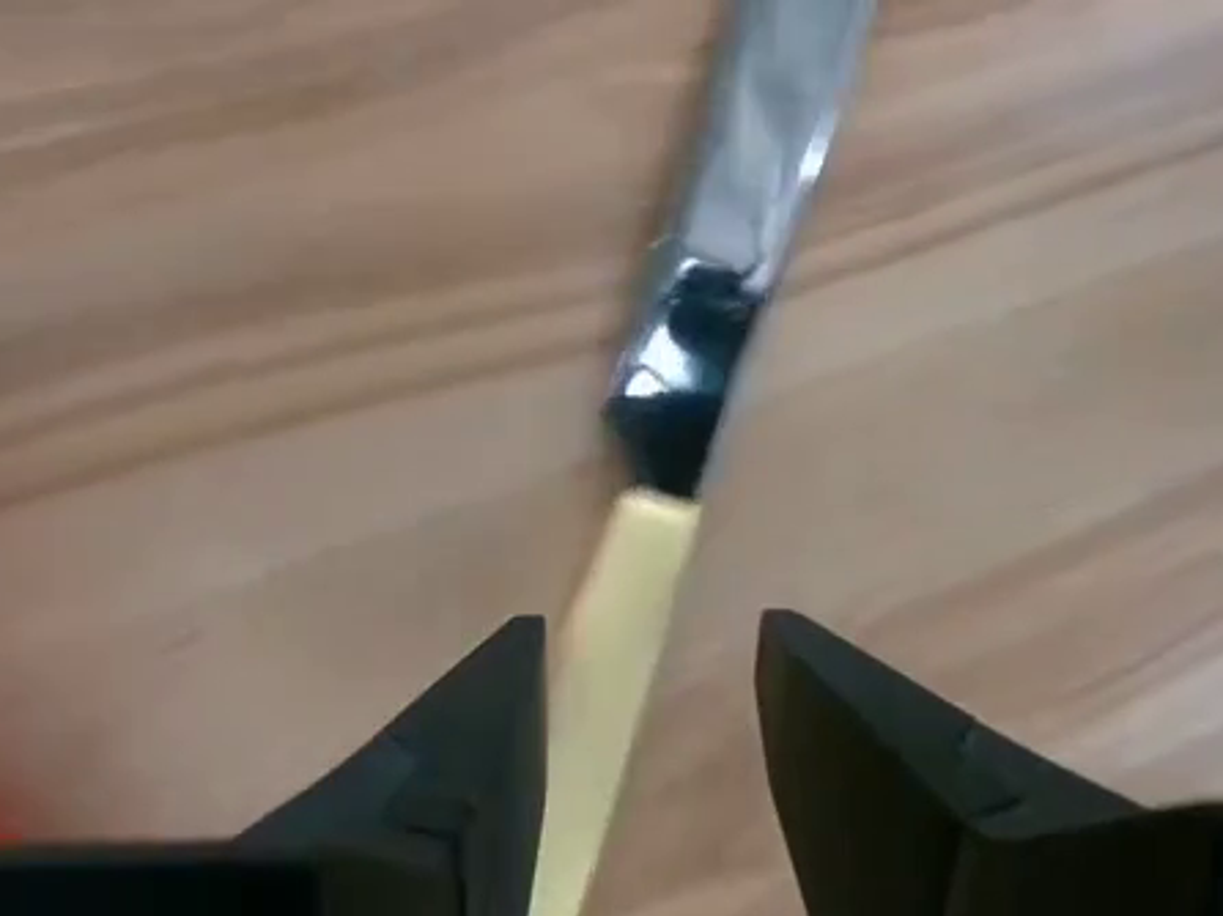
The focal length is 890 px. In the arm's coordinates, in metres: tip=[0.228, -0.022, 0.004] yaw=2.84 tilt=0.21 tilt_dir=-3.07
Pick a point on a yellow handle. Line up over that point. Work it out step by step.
Yellow handle: at (621, 593)
Where the gripper would land: (627, 614)
Offset right in the image ≈ -0.001 m
Offset up in the image ≈ 0.003 m
Image right, in the arm's axes = (cos(yaw), sin(yaw)) = (cos(2.84), sin(2.84)) = (-0.955, 0.297)
Image up, in the arm's axes = (-sin(yaw), cos(yaw)) = (-0.297, -0.955)
Move = offset right × image right + offset up × image up = -0.001 × (-0.955, 0.297) + 0.003 × (-0.297, -0.955) = (0.000, -0.003) m
Target = tip + move = (0.228, -0.022) + (0.000, -0.003) = (0.228, -0.025) m
Distance to move = √(0.000² + (-0.003)²) = 0.003 m
Already lined up (within 0.02 m)? 0.003 < 0.02, so yes
